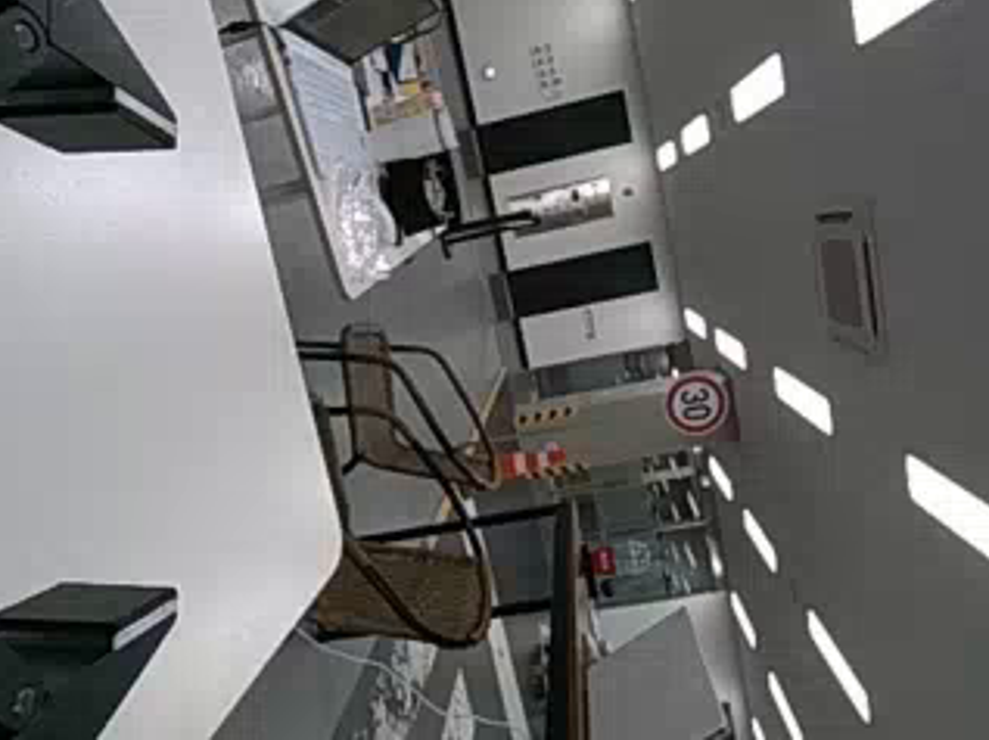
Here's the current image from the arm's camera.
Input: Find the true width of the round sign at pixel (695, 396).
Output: ~0.45 meters
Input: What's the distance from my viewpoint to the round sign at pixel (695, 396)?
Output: ~4.83 meters
